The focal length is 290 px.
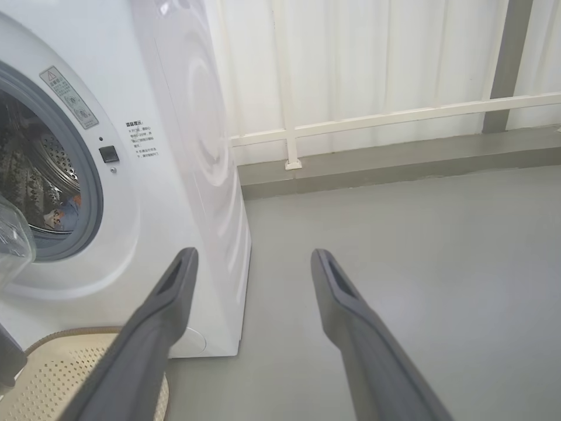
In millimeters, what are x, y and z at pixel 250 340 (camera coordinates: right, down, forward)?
(-70, 298, 636)

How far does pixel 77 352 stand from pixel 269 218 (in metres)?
0.756

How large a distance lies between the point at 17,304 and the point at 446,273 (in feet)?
3.230

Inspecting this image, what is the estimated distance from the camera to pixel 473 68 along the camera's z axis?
125.8 centimetres

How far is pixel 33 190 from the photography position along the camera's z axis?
0.604 meters

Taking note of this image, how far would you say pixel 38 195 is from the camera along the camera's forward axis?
2.007 ft

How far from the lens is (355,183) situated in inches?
50.12

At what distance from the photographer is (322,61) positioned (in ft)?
4.078

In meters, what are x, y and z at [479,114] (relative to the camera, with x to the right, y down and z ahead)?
(0.885, -0.429, 1.413)

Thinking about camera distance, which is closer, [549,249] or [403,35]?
[549,249]

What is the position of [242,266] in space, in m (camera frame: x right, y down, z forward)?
(-0.105, 0.152, 0.759)

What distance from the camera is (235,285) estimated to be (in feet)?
2.100

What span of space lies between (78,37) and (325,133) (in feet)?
3.681

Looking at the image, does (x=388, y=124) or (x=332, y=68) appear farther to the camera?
(x=388, y=124)

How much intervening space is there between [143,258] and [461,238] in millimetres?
874

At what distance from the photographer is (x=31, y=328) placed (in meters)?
0.525

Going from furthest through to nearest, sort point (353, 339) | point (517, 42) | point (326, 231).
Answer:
point (517, 42) → point (326, 231) → point (353, 339)

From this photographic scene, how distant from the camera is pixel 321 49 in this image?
1223 mm

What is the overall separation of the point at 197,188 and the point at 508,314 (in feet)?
2.298

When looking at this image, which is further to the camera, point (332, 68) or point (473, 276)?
point (332, 68)

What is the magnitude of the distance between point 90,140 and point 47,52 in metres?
0.110

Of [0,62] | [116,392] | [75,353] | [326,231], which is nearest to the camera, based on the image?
[116,392]

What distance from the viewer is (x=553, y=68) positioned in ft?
4.015
